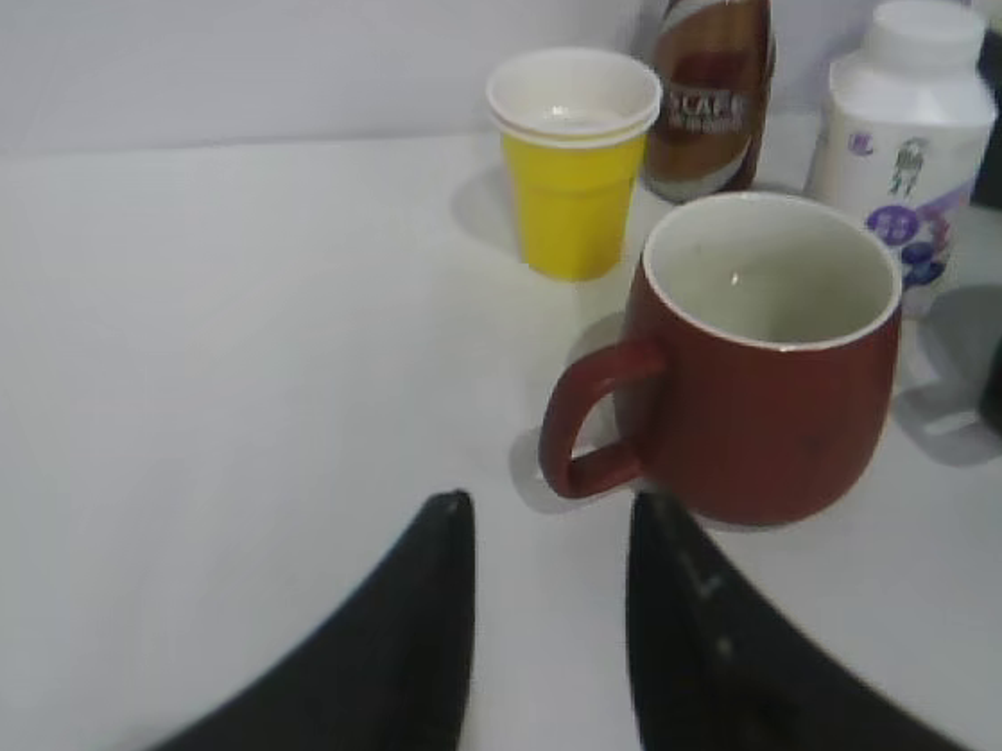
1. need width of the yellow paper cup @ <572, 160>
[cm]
Close to 5.7 centimeters.
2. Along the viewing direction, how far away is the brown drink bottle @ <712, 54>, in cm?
About 39.0 centimeters from the camera.
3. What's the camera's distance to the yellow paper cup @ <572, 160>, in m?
Maybe 0.345 meters.
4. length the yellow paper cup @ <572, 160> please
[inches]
around 3.9 inches
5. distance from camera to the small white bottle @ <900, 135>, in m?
It's 0.319 meters away.
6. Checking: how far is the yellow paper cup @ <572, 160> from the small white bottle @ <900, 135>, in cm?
Around 11.9 centimeters, point to point.
